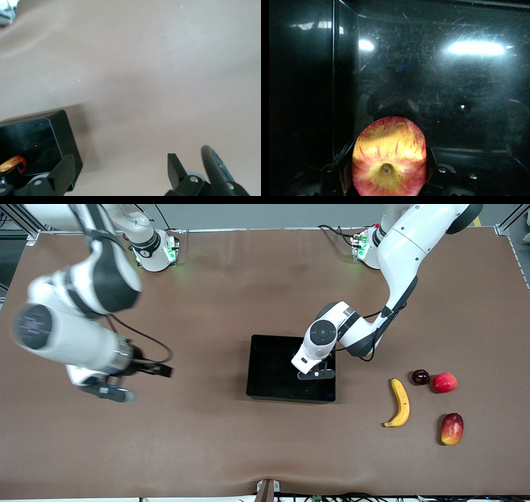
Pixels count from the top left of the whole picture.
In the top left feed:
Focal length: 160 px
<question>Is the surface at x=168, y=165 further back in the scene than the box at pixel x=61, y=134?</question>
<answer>no</answer>
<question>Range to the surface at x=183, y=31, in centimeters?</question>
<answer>43.6 centimeters</answer>
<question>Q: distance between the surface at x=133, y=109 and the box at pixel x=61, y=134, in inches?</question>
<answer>8.9 inches</answer>
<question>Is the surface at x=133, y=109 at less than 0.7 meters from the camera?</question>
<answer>yes</answer>
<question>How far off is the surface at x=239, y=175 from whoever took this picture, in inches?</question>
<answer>20.3 inches</answer>
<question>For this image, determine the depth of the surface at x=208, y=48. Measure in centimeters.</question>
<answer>43.9 centimeters</answer>
